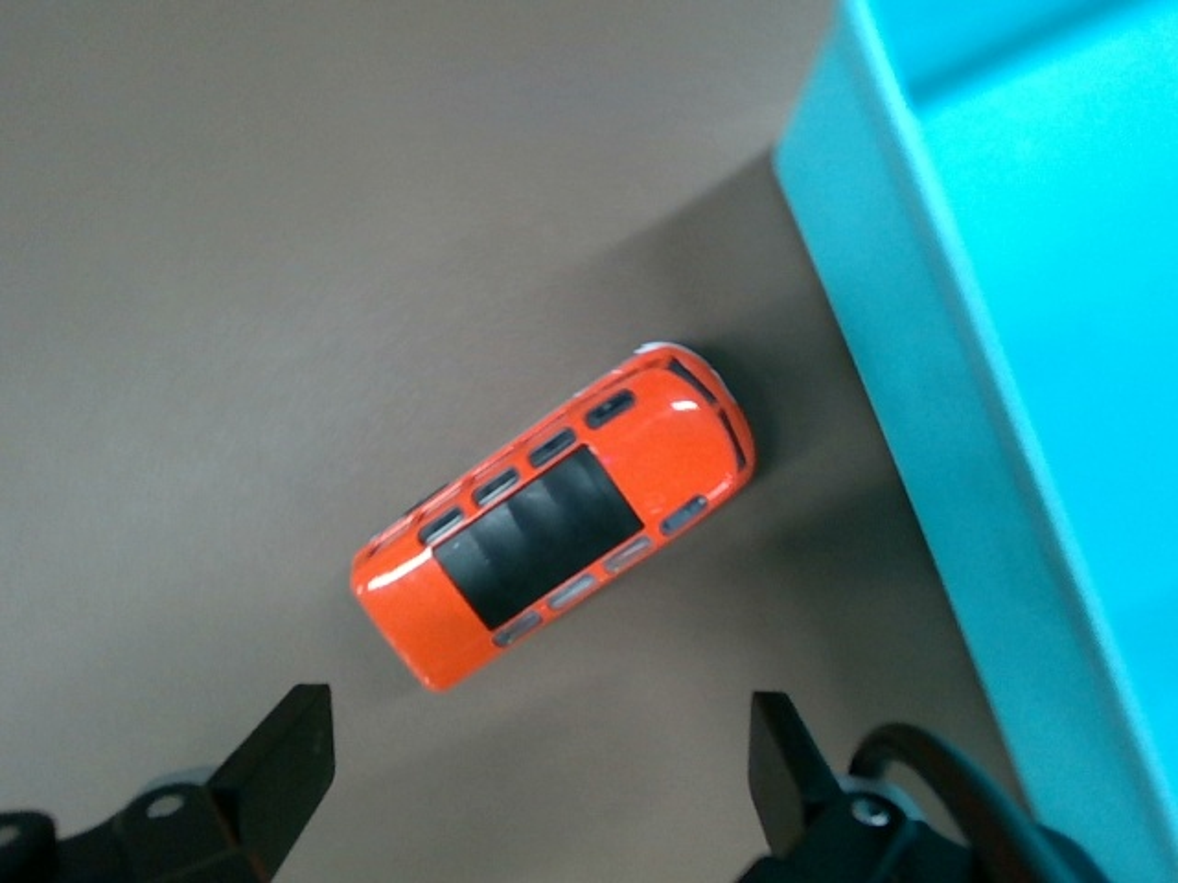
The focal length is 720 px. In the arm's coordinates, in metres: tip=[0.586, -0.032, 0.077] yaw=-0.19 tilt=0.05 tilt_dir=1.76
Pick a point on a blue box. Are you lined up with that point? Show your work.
Blue box: pixel (976, 157)
Where the gripper would land: (563, 604)
Error right in the image ≈ 0.133 m
Error up in the image ≈ 0.145 m
Image right, in the arm's axes = (cos(yaw), sin(yaw)) = (cos(-0.19), sin(-0.19)) = (0.982, -0.189)
Image up, in the arm's axes = (-sin(yaw), cos(yaw)) = (0.189, 0.982)
Move = error right × image right + error up × image up = 0.133 × (0.982, -0.189) + 0.145 × (0.189, 0.982) = (0.158, 0.117) m
Goal = tip + move = (0.586, -0.032) + (0.158, 0.117) = (0.744, 0.085) m
Distance to move = √(0.158² + 0.117²) = 0.197 m
Lined up (within 0.02 m)? 0.197 ≥ 0.02, so no
